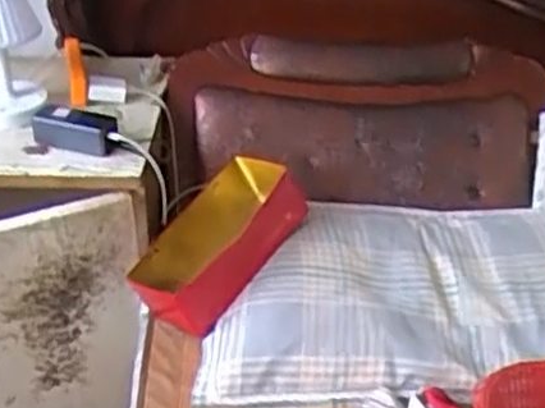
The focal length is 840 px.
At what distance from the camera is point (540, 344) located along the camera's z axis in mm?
1256

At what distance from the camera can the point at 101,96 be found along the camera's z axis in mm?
1461

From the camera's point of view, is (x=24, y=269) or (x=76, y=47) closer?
(x=24, y=269)

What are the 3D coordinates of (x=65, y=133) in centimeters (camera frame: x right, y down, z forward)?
(-31.7, -10.8, 130.1)

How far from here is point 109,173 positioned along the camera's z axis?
4.231 ft

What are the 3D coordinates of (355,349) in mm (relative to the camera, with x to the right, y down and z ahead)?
(119, 210, 1215)

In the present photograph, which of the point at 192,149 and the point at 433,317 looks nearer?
the point at 433,317

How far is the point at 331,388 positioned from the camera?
1188mm

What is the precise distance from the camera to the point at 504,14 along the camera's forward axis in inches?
66.81

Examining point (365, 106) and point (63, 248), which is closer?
point (63, 248)

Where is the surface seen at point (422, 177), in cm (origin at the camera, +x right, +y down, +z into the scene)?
(26.2, -4.7, 146.3)

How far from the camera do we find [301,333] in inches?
47.92

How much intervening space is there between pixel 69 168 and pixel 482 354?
67.2 cm

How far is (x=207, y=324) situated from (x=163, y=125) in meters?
0.386

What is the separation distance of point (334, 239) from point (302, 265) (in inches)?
3.20

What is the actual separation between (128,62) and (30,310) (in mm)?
505

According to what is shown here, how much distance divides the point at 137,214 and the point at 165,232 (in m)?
0.071

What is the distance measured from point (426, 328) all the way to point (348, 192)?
1.128ft

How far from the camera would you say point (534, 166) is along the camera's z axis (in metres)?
1.547

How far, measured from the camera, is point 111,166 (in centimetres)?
129.2

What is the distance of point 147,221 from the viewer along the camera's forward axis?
1.350 meters
